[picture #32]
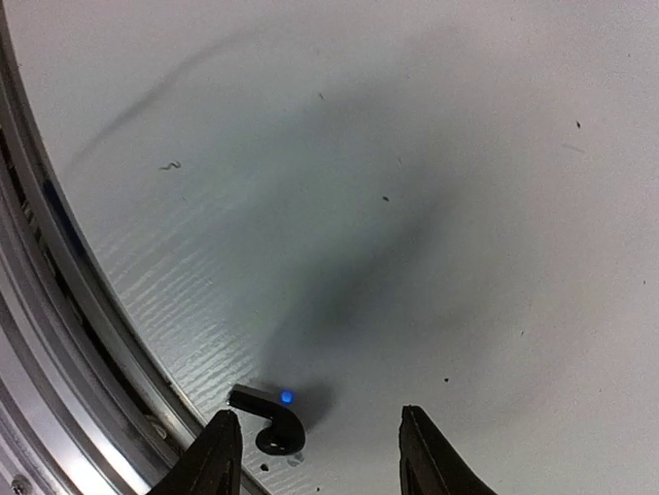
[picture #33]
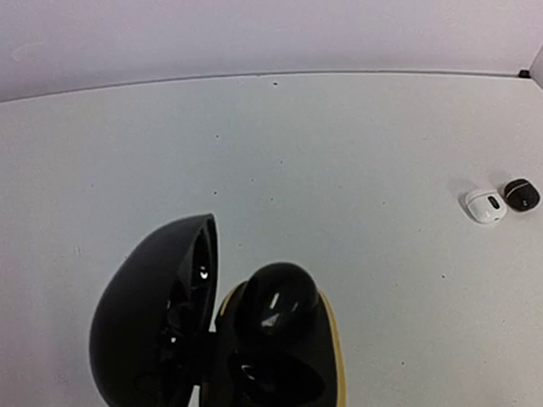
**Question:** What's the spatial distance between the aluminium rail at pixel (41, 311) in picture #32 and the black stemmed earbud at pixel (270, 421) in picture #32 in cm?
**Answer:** The aluminium rail at pixel (41, 311) in picture #32 and the black stemmed earbud at pixel (270, 421) in picture #32 are 10.3 centimeters apart.

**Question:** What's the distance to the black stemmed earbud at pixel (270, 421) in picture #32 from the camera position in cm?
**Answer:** The black stemmed earbud at pixel (270, 421) in picture #32 is at a depth of 11.8 centimeters.

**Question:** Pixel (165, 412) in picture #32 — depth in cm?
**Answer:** Looking through the camera, pixel (165, 412) in picture #32 is about 13.1 centimeters away.

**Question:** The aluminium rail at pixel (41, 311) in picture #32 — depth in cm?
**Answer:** The range from the camera to the aluminium rail at pixel (41, 311) in picture #32 is 11.2 centimeters.

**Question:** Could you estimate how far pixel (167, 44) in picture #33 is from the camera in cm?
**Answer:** Judging by eye, pixel (167, 44) in picture #33 is 54.1 centimeters from the camera.

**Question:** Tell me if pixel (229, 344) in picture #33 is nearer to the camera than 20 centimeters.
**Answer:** yes

